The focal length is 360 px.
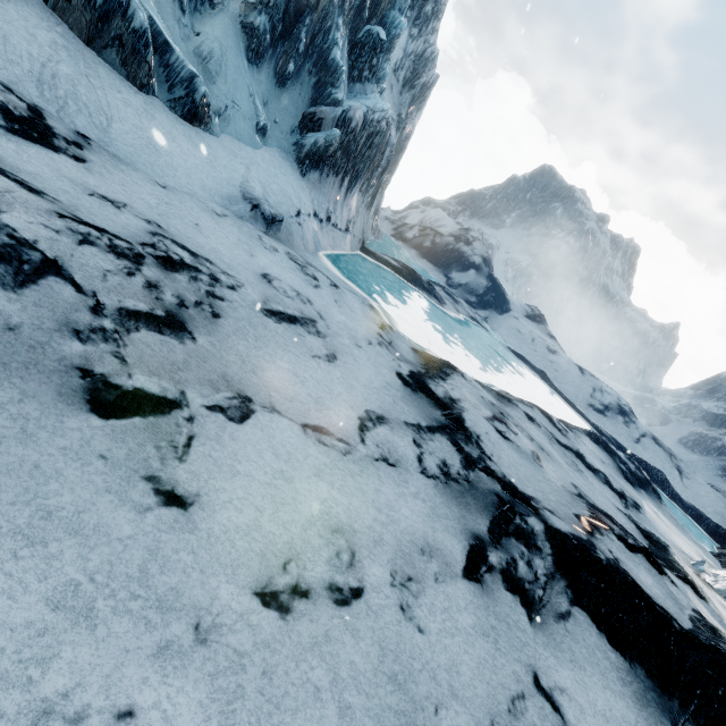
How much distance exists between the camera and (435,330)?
18.4m

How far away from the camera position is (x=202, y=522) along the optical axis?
9.43 ft

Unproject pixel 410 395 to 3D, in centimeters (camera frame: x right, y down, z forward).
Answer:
(97, 67, 749)

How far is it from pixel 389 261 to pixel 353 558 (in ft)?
70.6

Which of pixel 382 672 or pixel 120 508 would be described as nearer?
pixel 120 508

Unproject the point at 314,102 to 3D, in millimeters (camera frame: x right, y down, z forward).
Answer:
(-1814, -9794, 13656)

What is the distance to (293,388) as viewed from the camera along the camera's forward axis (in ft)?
16.7

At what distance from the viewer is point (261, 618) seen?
2.64 meters

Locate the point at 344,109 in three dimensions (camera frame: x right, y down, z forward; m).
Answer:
(-0.73, -9.91, 14.20)

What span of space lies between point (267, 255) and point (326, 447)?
5580 millimetres

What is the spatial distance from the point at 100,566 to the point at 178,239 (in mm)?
5169

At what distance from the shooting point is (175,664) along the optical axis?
2.18 meters

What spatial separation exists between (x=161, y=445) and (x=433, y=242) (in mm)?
42502

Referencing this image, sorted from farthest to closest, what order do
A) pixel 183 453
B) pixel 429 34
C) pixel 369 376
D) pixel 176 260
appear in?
1. pixel 429 34
2. pixel 369 376
3. pixel 176 260
4. pixel 183 453

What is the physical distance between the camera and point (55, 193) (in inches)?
178

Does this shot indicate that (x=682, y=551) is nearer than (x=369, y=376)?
No

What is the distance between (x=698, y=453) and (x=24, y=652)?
66.8 meters

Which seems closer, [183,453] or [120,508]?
[120,508]

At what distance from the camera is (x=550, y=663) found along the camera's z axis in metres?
3.89

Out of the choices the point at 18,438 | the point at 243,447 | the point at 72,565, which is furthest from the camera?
the point at 243,447

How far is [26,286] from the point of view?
3205 millimetres

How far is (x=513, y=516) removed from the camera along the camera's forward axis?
18.0ft

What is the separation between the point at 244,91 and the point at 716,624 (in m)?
17.6
